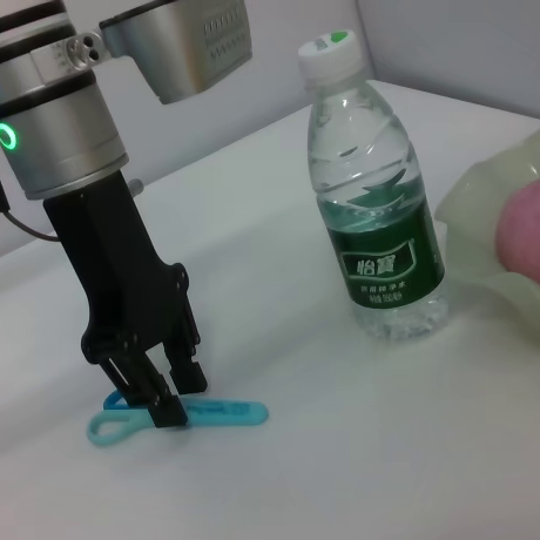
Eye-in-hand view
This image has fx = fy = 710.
the bottle breadth ... 5.8 centimeters
the scissors distance from viewpoint ... 41.9 centimeters
the bottle depth from viewpoint ... 37.6 centimeters
the bottle span ... 17.4 centimeters
